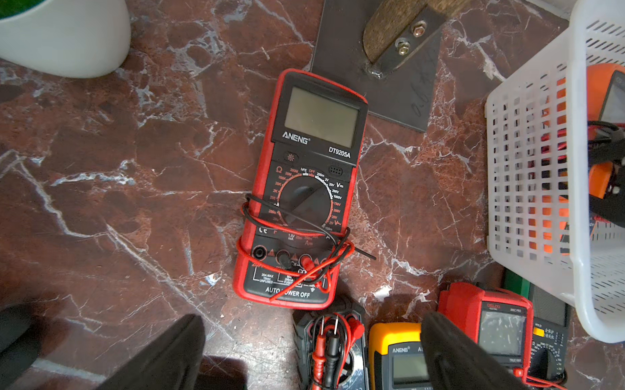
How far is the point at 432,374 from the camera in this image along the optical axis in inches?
3.40

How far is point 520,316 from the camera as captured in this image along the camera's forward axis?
23.4cm

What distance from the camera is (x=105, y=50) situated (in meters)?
0.157

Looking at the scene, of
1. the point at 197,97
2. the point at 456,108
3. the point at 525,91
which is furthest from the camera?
the point at 456,108

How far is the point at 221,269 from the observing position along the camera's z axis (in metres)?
0.205

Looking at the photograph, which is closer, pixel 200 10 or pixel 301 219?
pixel 301 219

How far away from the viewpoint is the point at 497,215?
264 mm

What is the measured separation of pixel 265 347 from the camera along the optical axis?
0.700ft

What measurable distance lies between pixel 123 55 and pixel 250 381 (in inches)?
11.09

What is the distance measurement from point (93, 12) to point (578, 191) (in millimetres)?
343

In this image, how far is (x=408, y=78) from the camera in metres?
0.255

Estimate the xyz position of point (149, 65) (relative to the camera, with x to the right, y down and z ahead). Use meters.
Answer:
(-0.138, -0.103, 0.193)

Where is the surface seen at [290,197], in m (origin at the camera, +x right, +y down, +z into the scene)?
(-0.018, 0.002, 0.187)

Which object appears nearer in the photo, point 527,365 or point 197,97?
point 197,97

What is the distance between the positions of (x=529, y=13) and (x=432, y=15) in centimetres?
26.8

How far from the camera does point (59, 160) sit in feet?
0.576

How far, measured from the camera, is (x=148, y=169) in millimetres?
191

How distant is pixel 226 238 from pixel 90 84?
158 mm

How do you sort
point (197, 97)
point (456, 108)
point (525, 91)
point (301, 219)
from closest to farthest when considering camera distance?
point (301, 219)
point (197, 97)
point (525, 91)
point (456, 108)

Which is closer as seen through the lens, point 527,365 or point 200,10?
point 200,10

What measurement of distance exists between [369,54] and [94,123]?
0.252m

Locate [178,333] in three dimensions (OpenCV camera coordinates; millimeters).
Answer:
(-48, 46, 81)

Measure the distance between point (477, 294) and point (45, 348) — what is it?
366mm
